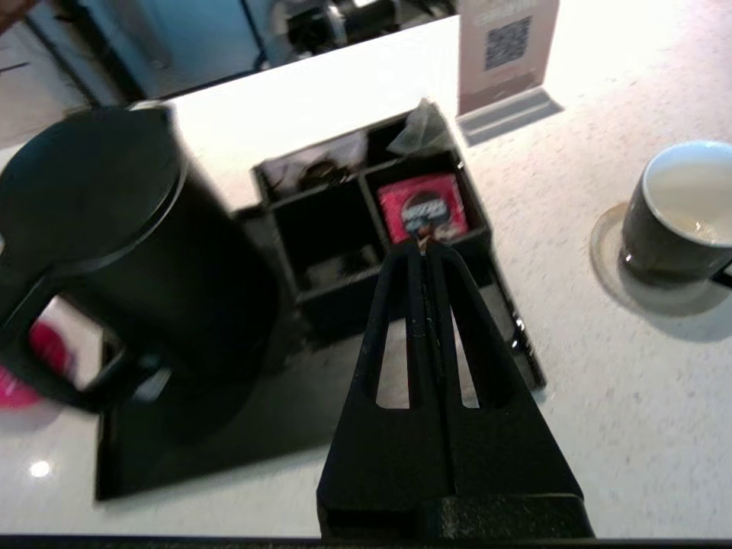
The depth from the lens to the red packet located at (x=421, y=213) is 41.5 cm.
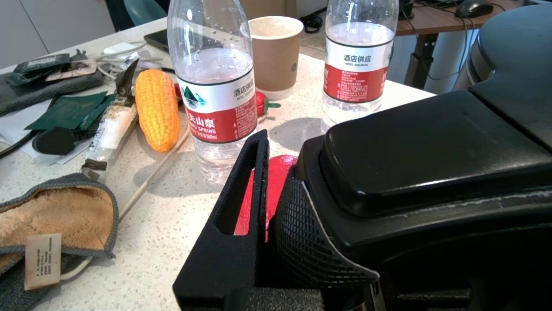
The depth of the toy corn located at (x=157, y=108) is 34.5 cm.
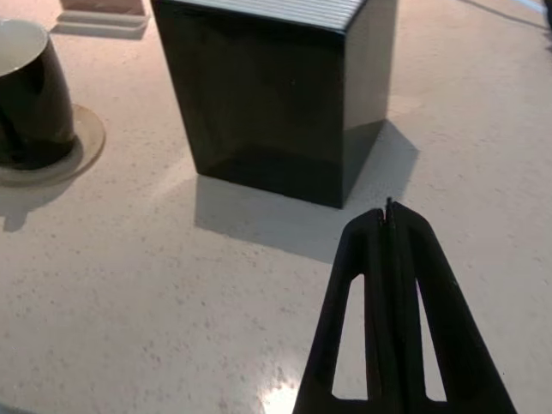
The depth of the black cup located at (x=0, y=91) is 43.4 cm.
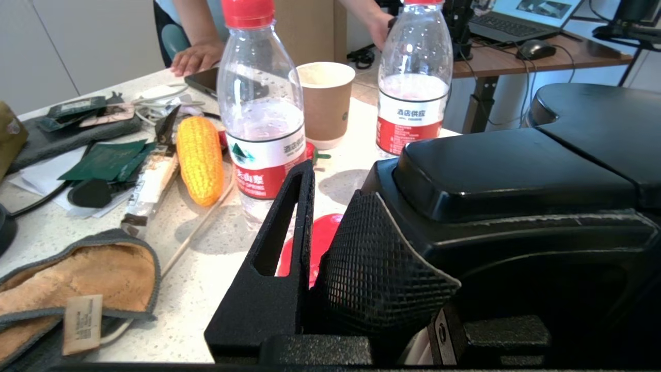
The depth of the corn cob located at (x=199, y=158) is 36.1 cm.
